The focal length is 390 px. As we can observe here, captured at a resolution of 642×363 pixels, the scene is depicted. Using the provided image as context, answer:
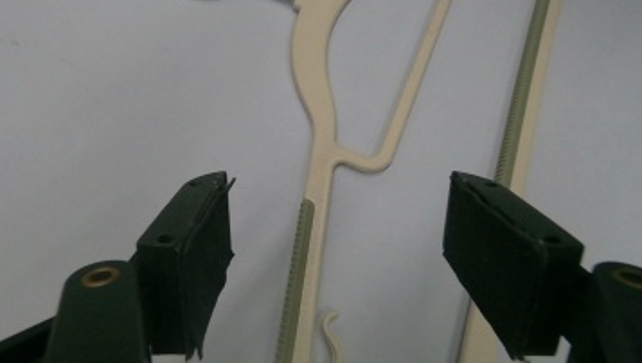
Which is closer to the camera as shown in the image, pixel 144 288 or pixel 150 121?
pixel 144 288

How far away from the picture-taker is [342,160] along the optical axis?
0.173m

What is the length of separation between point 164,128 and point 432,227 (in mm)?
126

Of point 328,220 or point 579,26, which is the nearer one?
point 328,220

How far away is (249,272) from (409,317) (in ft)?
0.211

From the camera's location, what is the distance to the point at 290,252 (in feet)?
0.515

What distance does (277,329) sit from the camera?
14.6cm

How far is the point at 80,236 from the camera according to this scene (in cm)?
15.2

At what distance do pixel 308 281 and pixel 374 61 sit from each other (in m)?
0.114

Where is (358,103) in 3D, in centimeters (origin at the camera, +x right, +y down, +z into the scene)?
(1.8, -3.7, 18.8)

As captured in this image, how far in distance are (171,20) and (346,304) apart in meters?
0.165

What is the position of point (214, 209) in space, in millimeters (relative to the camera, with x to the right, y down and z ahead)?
(-23, 6, 84)

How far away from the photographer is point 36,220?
0.153 meters

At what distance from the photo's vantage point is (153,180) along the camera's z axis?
16.4cm

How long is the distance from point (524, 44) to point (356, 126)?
105mm

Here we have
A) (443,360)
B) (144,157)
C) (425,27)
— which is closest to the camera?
(443,360)

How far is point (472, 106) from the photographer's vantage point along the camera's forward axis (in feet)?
0.632

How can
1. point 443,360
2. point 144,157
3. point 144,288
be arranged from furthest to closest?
point 144,157 > point 443,360 > point 144,288

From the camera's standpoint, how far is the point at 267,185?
0.551 feet

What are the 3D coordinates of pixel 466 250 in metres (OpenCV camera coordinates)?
(0.034, 0.016, 0.093)

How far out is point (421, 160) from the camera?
17.9 centimetres

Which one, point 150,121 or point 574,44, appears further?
point 574,44

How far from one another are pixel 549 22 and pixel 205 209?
8.62 inches
